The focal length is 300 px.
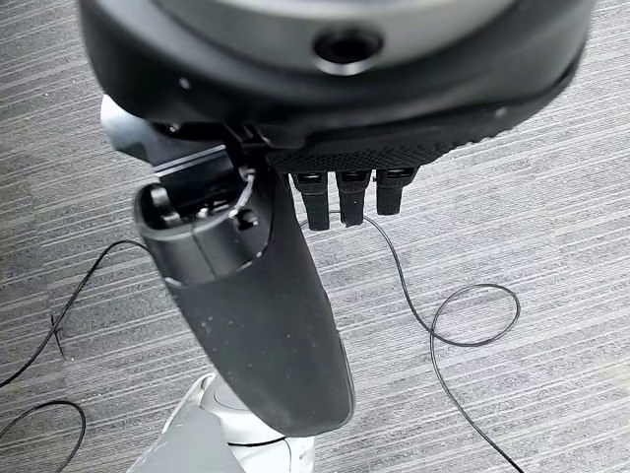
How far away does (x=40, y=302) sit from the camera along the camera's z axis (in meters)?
0.556

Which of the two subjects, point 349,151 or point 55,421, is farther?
point 55,421

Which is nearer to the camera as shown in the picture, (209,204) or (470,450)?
(209,204)

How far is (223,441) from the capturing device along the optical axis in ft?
1.011

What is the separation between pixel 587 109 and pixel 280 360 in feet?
2.562

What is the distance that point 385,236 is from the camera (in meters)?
0.564

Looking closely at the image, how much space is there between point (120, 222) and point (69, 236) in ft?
0.332

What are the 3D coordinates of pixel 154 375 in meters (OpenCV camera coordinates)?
(-0.290, 0.235, 0.538)

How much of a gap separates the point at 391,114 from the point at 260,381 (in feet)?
0.259

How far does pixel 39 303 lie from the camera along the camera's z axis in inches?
21.90

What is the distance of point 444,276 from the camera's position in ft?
1.802

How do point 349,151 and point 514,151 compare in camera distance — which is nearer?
point 349,151

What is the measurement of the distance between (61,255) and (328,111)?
706mm

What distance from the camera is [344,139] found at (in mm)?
64

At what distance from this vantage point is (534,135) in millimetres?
570

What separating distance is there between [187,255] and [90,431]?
2.261 feet

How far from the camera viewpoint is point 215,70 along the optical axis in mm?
47

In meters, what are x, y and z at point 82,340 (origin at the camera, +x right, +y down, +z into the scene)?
(-0.431, 0.176, 0.550)

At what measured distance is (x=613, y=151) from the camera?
1.836 feet

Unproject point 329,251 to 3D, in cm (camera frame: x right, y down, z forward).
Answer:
(2.8, 1.2, 56.9)

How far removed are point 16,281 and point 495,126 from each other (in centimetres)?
79.1
